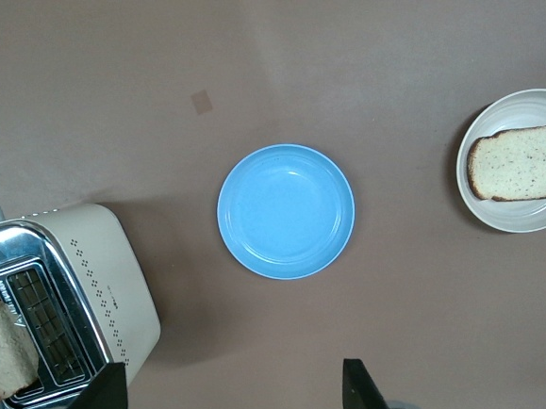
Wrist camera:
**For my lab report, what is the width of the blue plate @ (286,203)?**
19.8cm

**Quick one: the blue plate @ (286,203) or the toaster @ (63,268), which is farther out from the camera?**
the blue plate

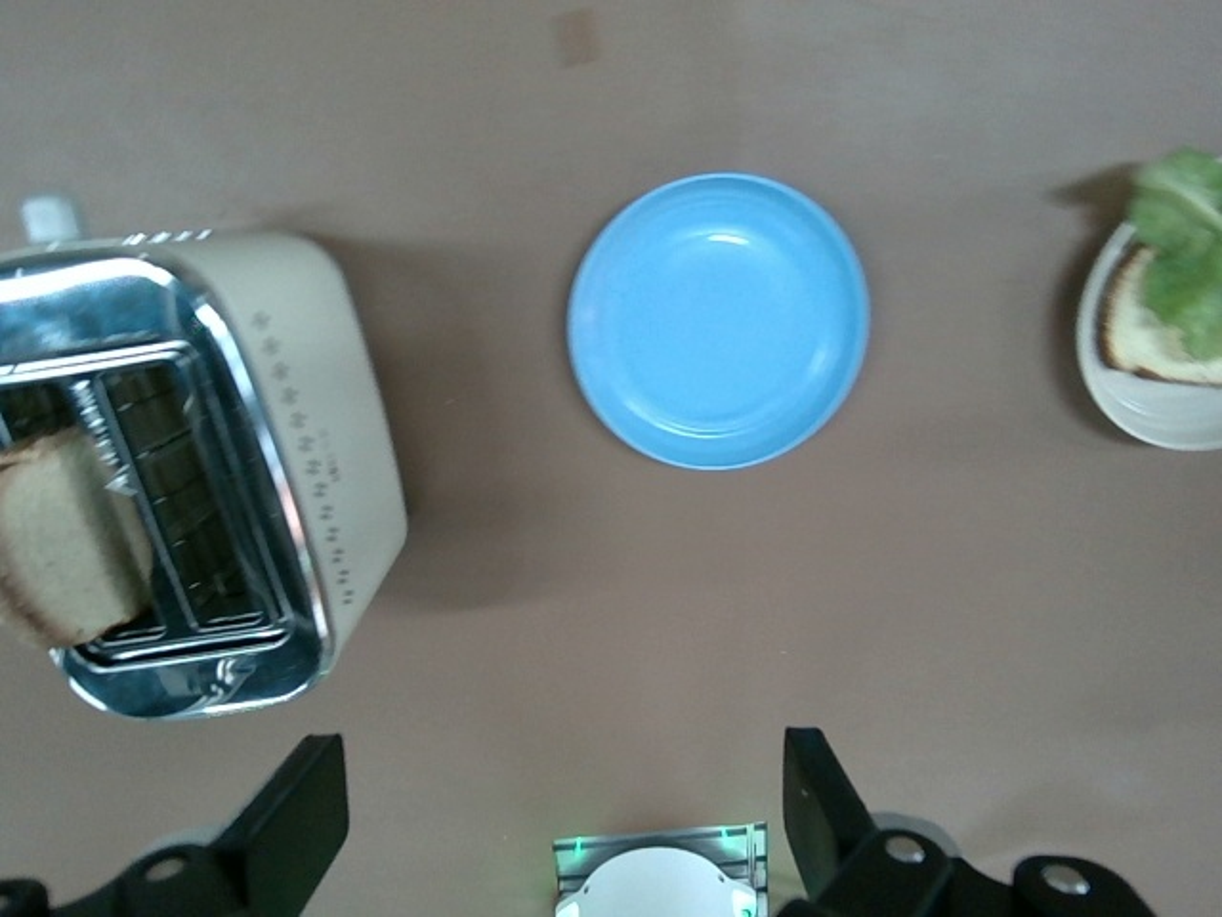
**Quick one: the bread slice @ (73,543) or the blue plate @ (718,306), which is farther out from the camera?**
the blue plate

